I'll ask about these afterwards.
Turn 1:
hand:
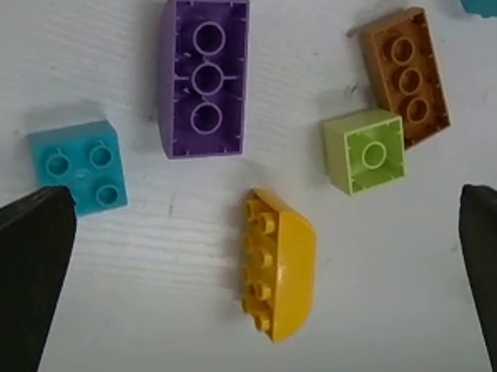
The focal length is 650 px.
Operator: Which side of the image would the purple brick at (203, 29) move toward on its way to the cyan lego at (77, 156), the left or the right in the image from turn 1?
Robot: Left
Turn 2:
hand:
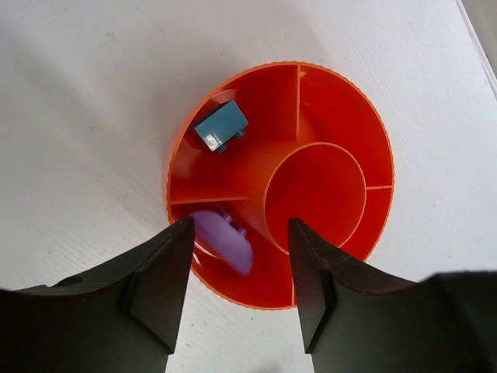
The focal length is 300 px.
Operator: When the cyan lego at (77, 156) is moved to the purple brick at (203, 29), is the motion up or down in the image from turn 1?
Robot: Up
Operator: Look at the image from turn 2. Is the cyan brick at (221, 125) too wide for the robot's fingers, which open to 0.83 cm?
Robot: Yes
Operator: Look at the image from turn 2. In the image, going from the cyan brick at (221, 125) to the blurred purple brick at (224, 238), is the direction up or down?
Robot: Down
